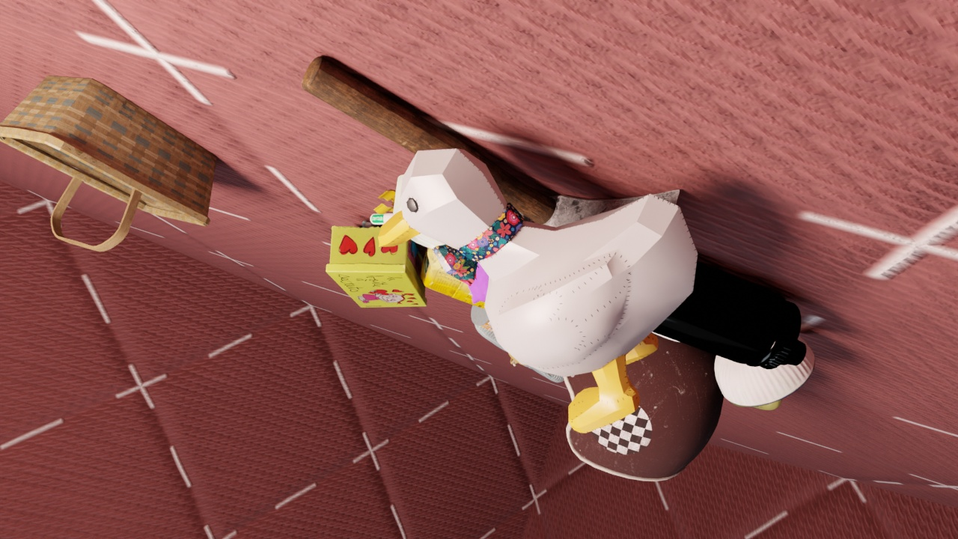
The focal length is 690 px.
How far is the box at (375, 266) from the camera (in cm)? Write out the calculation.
Opposite edges: (325, 266), (418, 266)
True size parallel to the image plane ≈ 14.8 cm
Apparent size = 418 - 325 = 93 px
Depth = focal length * true size / apparent size = 690 * 14.8 / 93 = 109.8 cm
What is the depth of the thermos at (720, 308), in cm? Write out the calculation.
Opposite edges: (678, 306), (805, 354)
True size parallel to the image plane ≈ 14.5 cm
Apparent size = sqrt((805 - 678)^2 + (354 - 306)^2) = 136 px
Depth = focal length * true size / apparent size = 690 * 14.5 / 136 = 73.6 cm
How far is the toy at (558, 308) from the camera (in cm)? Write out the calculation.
Opposite edges: (398, 177), (677, 308)
True size parallel to the image plane ≈ 25.1 cm
Apparent size = sqrt((677 - 398)^2 + (308 - 177)^2) = 308 px
Depth = focal length * true size / apparent size = 690 * 25.1 / 308 = 56.2 cm
